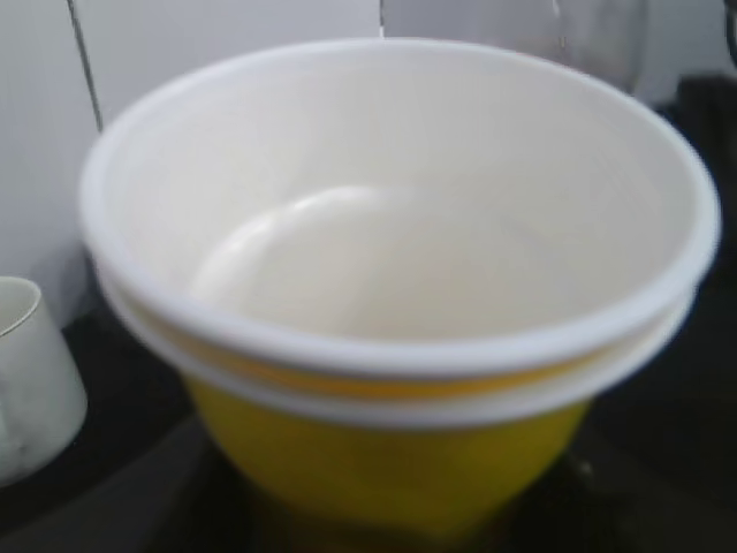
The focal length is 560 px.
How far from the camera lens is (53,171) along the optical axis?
38.1 cm

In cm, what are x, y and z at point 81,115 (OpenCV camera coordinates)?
(-19.3, -9.5, 38.3)

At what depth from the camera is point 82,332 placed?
1.357ft

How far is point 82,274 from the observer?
0.408 m

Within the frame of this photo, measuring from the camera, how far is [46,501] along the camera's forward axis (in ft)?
0.961

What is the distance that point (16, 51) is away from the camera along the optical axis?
343mm

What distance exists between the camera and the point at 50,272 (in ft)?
1.282

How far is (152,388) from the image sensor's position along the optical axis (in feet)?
1.192

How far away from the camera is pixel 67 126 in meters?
0.378

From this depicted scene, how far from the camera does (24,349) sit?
0.960 feet
